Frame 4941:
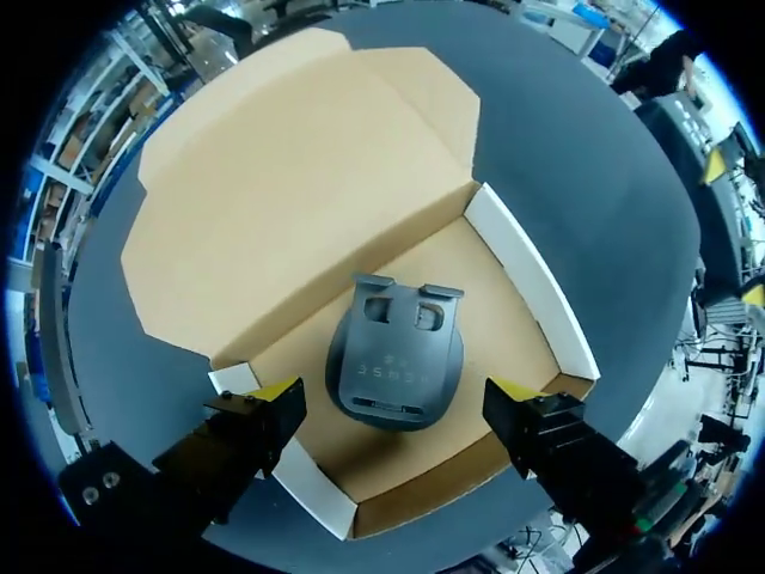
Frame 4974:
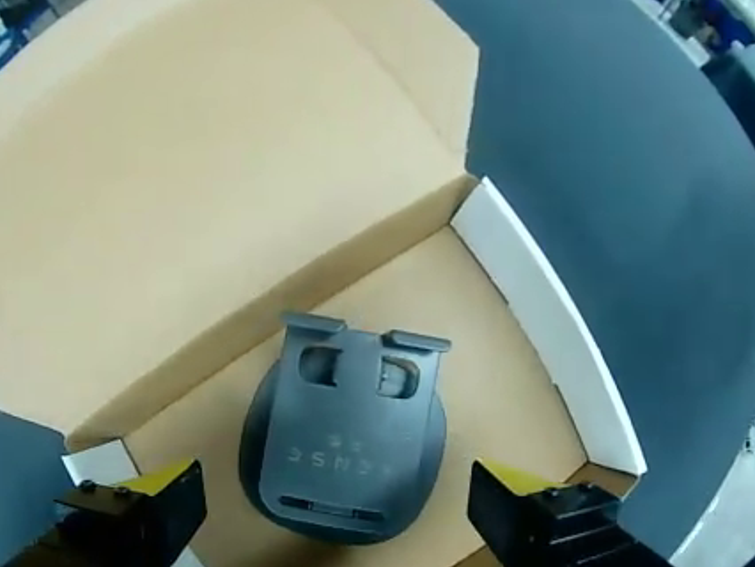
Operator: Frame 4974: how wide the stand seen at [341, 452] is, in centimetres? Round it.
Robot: 9
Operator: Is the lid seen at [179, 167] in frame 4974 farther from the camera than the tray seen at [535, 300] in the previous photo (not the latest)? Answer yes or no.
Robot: No
